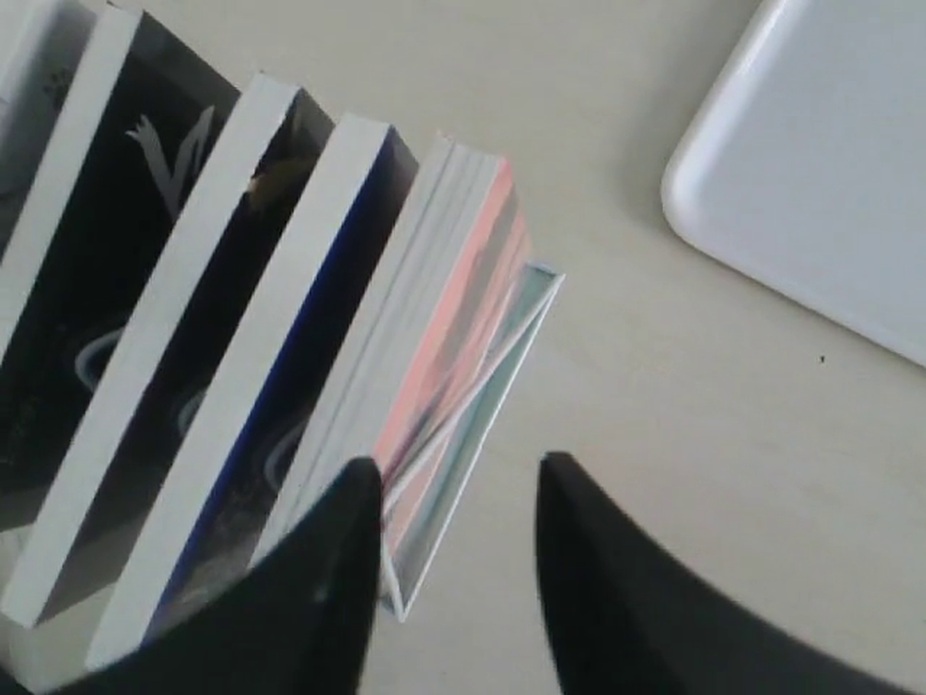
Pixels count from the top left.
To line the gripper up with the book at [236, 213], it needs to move 5.2 centimetres left.
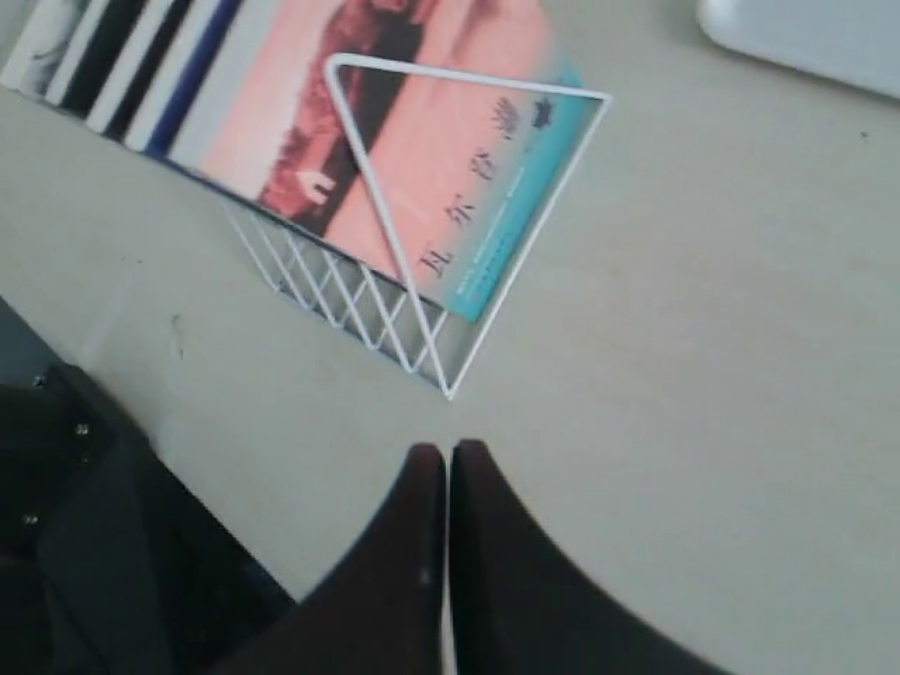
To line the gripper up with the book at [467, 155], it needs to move 1.2 centimetres right.
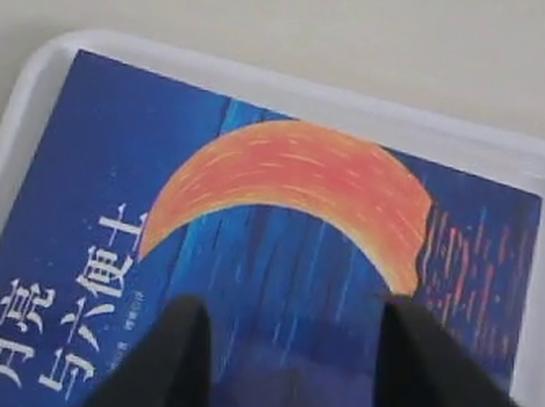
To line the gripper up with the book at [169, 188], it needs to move 5.1 centimetres left.
